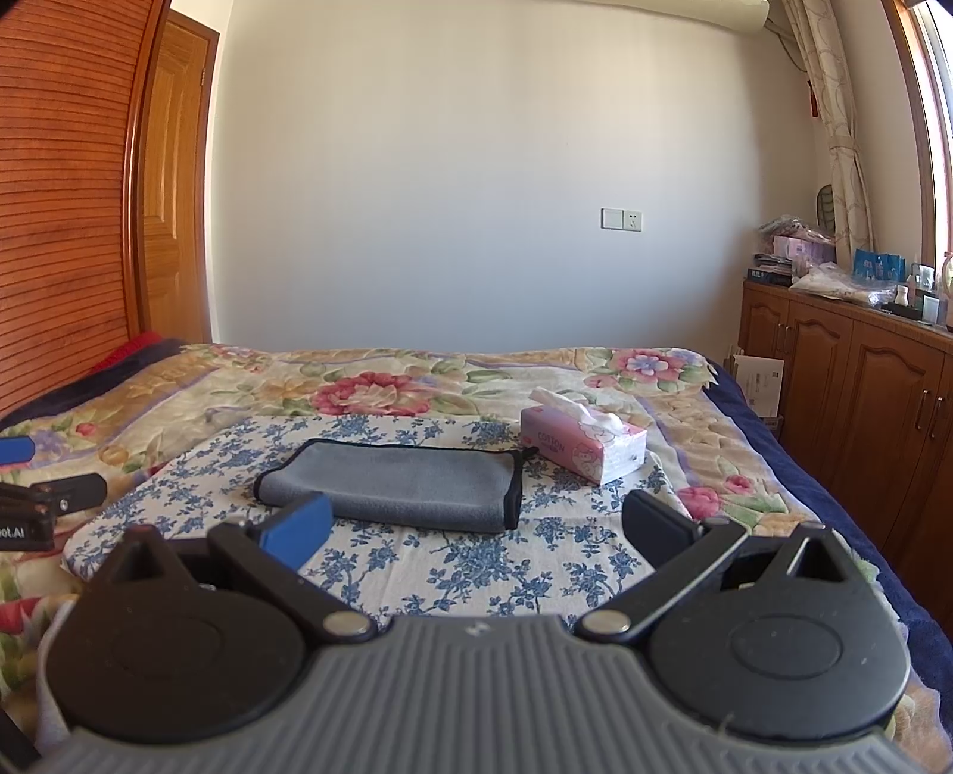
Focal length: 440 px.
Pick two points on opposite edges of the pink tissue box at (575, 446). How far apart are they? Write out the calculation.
Physical span ≈ 17.3 cm
Edges: (520, 434), (644, 461)
Span in pixels = √((644 − 520)² + (461 − 434)²) = 127 px
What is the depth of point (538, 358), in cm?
105.9
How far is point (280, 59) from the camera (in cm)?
148.5
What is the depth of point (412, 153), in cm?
162.4
